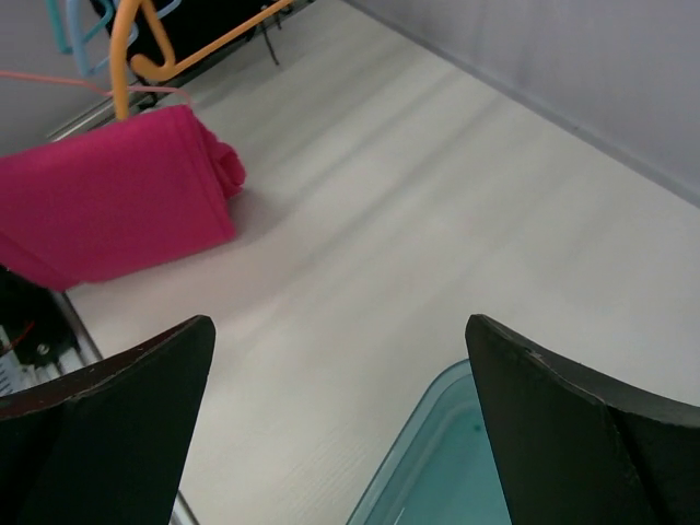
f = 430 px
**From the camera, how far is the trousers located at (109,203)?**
46.0cm

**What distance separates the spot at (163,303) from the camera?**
58.2cm

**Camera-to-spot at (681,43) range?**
48.1cm

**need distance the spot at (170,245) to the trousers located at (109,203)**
10.0cm

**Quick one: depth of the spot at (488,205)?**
59.4cm

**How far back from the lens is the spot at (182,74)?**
78.4cm

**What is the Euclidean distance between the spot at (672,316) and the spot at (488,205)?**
25.4cm

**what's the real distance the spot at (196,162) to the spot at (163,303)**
22.5cm

